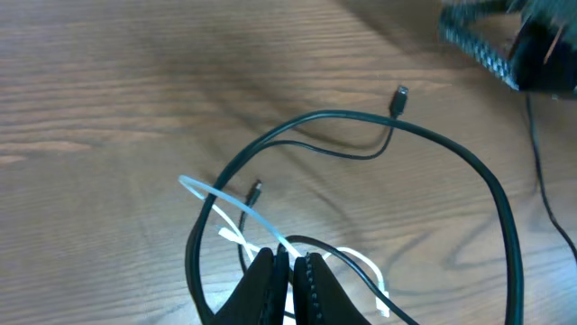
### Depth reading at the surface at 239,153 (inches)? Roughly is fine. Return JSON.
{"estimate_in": 13}

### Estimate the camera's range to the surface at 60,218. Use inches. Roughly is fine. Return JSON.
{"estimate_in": 12}

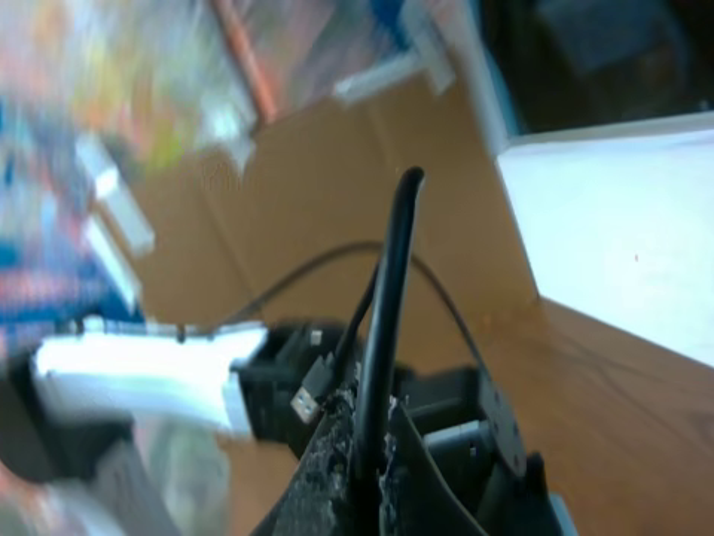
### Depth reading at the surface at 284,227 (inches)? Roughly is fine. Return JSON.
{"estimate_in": 40}

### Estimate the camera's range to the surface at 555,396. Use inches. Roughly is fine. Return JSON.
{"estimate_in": 32}

